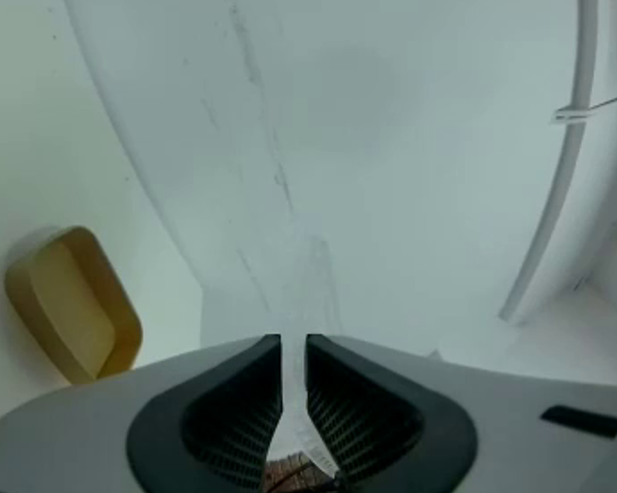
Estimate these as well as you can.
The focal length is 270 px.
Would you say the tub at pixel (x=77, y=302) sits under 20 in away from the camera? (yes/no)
Yes
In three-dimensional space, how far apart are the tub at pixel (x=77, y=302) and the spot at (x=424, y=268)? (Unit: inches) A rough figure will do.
Roughly 37 in in a straight line.
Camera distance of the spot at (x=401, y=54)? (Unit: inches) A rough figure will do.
I'd estimate 18 in.
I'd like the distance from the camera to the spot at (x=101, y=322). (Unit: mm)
Close to 275 mm.
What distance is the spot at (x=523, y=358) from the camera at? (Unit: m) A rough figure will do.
The camera is 1.46 m from the spot at (x=523, y=358).
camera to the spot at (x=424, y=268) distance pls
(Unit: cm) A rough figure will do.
About 92 cm from the camera.
